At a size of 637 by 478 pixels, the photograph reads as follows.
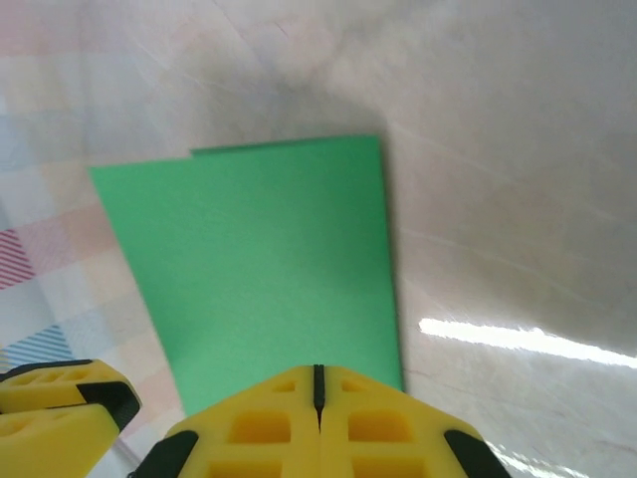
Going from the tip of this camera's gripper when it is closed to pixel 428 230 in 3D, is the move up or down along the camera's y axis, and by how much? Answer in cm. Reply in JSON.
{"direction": "up", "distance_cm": 3.8}

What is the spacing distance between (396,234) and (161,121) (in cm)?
12.3

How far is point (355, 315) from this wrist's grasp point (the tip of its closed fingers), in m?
0.03

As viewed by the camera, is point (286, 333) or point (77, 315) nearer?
point (286, 333)

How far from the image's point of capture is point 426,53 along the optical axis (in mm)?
86

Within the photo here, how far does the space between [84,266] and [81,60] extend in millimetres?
221

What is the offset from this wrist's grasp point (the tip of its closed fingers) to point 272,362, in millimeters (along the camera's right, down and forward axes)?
(-16, 9, 47)

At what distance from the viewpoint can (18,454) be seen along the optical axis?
0.12 metres

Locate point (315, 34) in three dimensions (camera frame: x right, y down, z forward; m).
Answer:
(0.000, -0.055, 0.104)

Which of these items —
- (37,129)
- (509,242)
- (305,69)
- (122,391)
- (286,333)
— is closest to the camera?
(509,242)

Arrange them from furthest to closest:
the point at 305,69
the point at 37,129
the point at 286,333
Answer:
the point at 37,129
the point at 286,333
the point at 305,69

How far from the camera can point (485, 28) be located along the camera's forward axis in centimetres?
7.7

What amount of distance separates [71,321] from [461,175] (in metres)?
0.58

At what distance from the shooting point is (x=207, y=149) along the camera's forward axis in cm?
15.7

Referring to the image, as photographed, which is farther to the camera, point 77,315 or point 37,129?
point 77,315

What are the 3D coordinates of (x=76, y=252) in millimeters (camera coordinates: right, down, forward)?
(-226, 11, 370)

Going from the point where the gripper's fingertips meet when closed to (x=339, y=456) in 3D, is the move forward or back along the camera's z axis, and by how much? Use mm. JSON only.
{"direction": "back", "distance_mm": 36}

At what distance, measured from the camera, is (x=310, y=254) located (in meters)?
0.12

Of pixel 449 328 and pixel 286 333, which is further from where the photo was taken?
pixel 286 333

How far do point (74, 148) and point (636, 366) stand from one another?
0.31 meters

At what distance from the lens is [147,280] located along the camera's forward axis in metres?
0.14

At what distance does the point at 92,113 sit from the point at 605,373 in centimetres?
25.9

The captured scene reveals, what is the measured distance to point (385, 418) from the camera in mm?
71

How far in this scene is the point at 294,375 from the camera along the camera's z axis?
3.30 inches

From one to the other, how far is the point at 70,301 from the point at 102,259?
8.63 inches

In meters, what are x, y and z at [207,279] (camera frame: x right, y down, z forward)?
(-0.036, 0.013, 0.131)

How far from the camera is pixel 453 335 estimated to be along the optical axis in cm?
10.8
